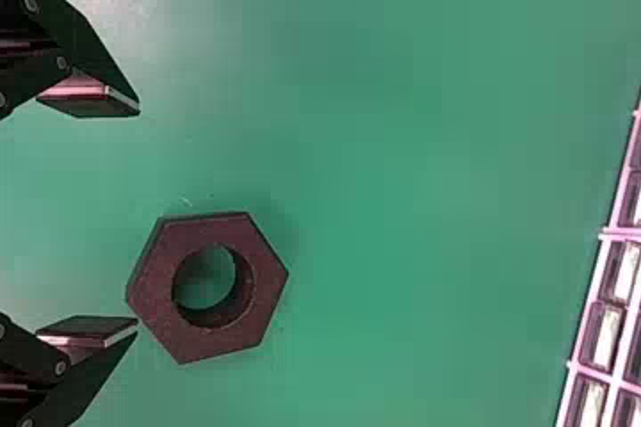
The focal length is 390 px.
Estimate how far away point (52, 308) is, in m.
0.24
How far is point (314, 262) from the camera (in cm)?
31.4
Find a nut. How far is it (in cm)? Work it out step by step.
Location: (221, 330)
Edges: (152, 330), (262, 237)
Apparent size = √((262 − 152)² + (330 − 237)²) = 144 px
Physical size ≈ 8.3 cm
Distance = focal length × physical size / apparent size = 390 × 8.3 / 144 = 22.5 cm
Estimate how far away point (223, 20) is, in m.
0.28
